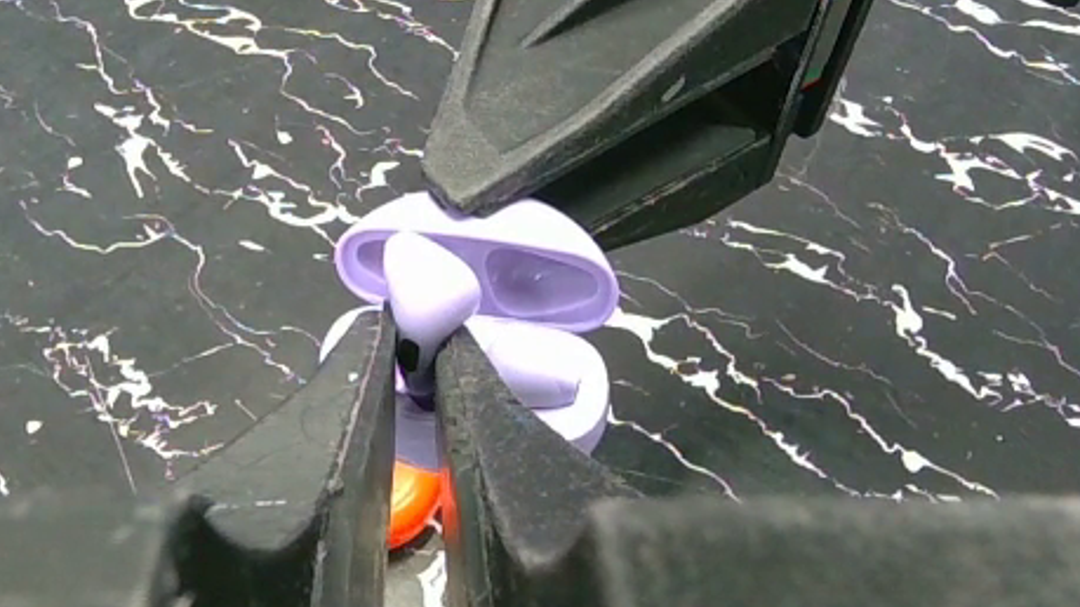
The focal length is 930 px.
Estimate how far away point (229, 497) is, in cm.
7.9
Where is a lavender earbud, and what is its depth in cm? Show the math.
Location: (431, 316)
Endpoints: (391, 311), (481, 292)
Span in the image = sqrt((481 - 391)**2 + (311 - 292)**2) = 92 px
Physical span ~ 1.4 cm
Distance from the camera = focal length * physical span / span in the image = 930 * 1.4 / 92 = 14.2 cm
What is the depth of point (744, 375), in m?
0.320
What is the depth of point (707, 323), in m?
0.334
